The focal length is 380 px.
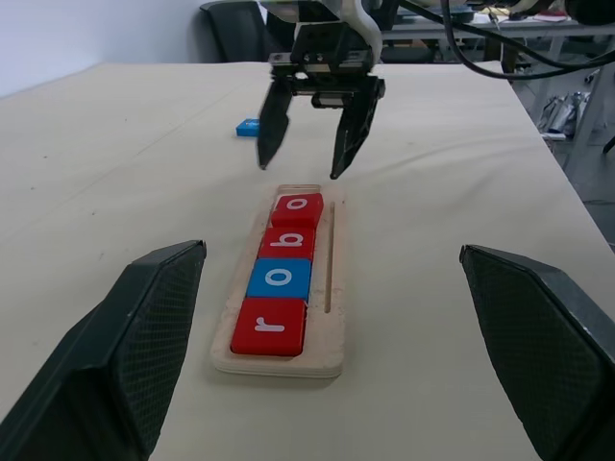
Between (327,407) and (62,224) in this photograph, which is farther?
(62,224)

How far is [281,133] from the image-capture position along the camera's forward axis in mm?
294

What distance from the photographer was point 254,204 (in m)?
0.305

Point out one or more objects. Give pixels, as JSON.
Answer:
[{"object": "blue block", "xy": [249, 126]}]

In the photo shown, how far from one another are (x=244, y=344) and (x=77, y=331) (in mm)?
122

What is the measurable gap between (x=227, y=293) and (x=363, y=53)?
0.187 m

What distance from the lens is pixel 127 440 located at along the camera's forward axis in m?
0.063

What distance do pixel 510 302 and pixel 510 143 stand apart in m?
0.365

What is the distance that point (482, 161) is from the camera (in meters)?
0.355

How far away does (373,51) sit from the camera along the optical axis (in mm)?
267

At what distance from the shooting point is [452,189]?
1.035 ft

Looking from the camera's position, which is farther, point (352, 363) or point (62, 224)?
point (62, 224)

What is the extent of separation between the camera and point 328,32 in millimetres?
254

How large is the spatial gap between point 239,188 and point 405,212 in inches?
5.54

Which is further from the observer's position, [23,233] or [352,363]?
[23,233]

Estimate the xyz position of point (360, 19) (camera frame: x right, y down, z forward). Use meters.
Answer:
(0.035, -0.143, 0.250)

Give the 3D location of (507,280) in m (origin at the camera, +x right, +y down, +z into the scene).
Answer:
(0.043, 0.010, 0.081)

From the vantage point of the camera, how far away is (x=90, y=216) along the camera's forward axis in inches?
11.98
